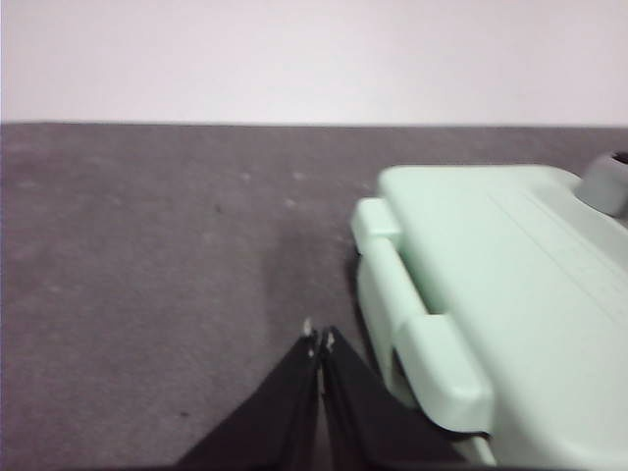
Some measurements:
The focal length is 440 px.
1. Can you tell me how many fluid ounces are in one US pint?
There are 16 US fluid ounces in one US pint.
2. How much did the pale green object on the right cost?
Can't tell from the photo
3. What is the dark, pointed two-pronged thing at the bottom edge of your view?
Your gripper
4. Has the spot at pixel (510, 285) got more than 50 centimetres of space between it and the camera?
no
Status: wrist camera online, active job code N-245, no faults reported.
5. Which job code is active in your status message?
N-245
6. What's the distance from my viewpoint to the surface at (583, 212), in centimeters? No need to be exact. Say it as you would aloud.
thirty centimetres
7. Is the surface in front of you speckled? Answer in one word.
Yes
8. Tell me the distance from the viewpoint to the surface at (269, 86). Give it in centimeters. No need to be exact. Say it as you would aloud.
sixty-eight centimetres
